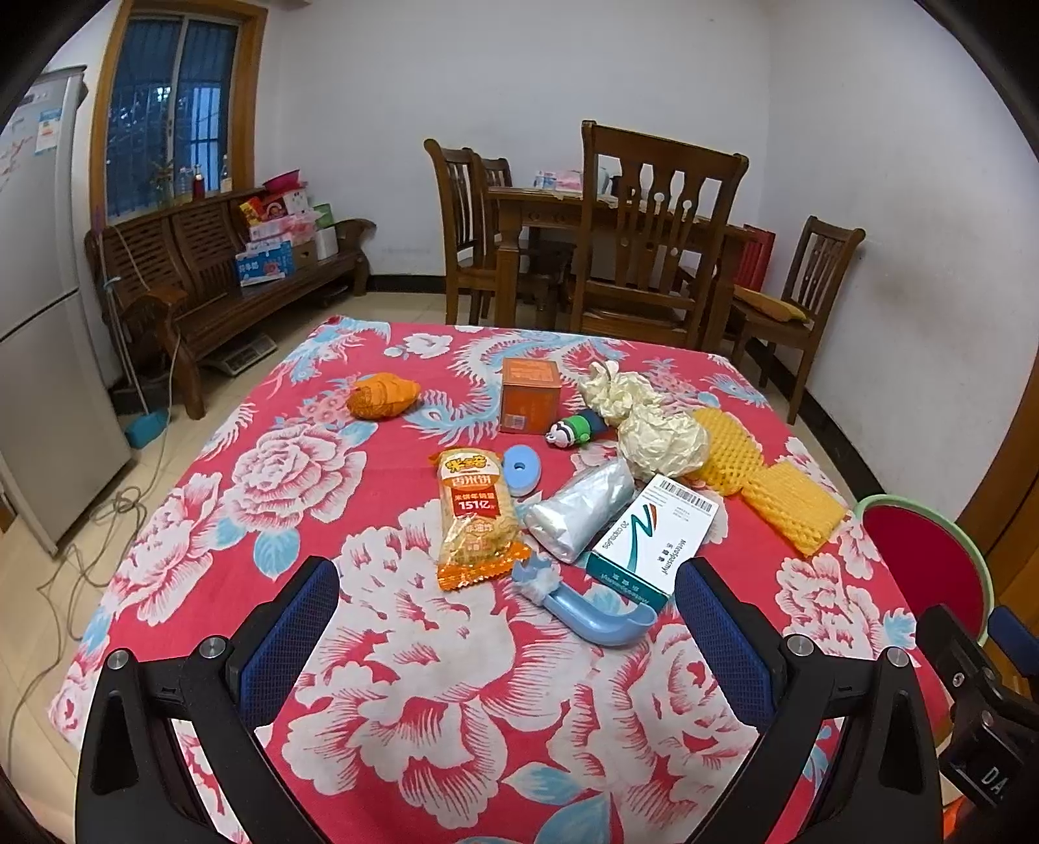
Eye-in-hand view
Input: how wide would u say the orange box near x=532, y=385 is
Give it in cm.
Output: 4.3 centimetres.
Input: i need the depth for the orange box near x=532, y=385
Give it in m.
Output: 0.295 metres.
